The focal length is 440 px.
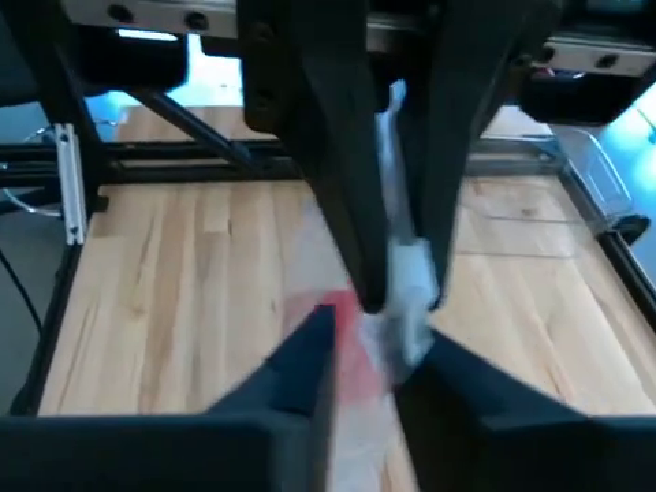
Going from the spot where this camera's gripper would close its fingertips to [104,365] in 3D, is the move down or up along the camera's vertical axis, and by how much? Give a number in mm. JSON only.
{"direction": "down", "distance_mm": 112}

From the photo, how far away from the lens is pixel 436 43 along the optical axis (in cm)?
10.2

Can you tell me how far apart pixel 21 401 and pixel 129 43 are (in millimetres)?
455

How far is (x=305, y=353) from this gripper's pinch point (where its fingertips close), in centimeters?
3.4

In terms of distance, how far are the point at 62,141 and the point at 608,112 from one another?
605 millimetres

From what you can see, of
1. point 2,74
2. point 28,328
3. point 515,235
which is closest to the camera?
point 515,235

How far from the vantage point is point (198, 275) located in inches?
22.02

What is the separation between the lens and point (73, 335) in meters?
0.49

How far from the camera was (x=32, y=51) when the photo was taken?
477 mm

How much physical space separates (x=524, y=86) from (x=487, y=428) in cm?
13.8

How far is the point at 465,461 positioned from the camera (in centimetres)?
6.1

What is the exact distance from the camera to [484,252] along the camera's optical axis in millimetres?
623

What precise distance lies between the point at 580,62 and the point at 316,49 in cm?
8.7

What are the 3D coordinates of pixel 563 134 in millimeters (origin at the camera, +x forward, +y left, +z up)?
(752, -400, 189)

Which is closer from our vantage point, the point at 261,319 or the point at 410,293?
the point at 410,293

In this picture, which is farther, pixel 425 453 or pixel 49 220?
pixel 49 220

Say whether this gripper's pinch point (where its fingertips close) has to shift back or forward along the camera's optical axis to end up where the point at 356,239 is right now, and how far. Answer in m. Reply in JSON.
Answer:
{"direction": "back", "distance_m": 0.019}

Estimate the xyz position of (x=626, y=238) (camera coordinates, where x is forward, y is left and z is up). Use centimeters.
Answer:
(66.8, -45.0, 1.1)

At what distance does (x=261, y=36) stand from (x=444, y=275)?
0.07 m

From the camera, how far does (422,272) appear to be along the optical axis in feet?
0.29

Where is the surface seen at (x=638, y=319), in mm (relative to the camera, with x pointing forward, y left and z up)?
(575, -404, -95)

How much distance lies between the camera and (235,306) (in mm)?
536

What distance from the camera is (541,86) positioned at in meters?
0.16

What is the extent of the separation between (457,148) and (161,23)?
8.6 cm

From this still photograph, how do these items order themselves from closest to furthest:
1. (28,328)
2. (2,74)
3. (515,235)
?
(515,235), (2,74), (28,328)

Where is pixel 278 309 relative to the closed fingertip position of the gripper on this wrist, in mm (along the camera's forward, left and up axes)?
(431, 70, -59)
